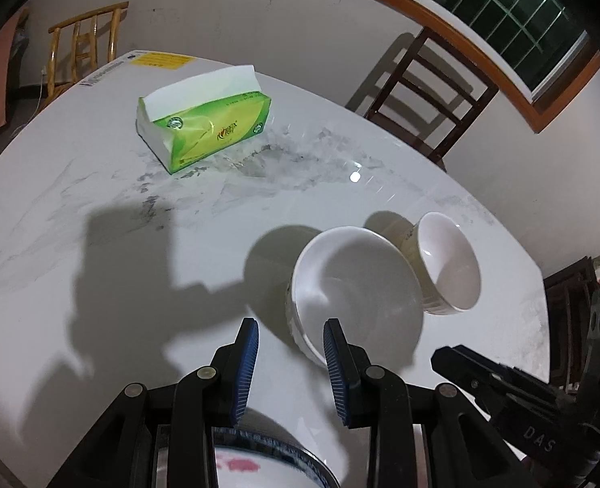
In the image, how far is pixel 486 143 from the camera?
0.817 m

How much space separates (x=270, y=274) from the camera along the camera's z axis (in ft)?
0.722

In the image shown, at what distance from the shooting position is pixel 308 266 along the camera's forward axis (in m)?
0.191

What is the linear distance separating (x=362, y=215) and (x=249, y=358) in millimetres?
239

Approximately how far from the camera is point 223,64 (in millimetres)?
376

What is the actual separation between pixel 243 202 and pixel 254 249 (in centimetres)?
5.4

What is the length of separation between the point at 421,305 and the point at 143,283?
0.763 feet

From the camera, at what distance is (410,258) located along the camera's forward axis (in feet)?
0.730

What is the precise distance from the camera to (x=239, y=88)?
0.229 m

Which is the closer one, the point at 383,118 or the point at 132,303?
the point at 132,303

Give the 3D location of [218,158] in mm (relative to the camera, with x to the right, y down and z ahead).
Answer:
(-92, -98, 261)

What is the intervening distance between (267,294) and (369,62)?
3.089ft

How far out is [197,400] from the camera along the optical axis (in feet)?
0.190

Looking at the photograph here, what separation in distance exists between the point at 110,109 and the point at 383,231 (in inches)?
16.80

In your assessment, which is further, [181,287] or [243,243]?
[243,243]

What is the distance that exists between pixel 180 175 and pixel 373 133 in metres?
0.331

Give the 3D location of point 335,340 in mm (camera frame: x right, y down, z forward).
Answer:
(15, 40, 96)

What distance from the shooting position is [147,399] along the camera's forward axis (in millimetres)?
56

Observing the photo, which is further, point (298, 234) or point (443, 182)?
point (443, 182)

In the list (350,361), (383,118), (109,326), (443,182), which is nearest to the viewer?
(350,361)

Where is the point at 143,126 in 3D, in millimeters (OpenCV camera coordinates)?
(-175, -137, 217)

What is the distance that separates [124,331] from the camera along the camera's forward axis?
153 mm

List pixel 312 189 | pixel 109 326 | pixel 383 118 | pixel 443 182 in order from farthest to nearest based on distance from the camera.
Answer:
pixel 383 118 → pixel 443 182 → pixel 312 189 → pixel 109 326
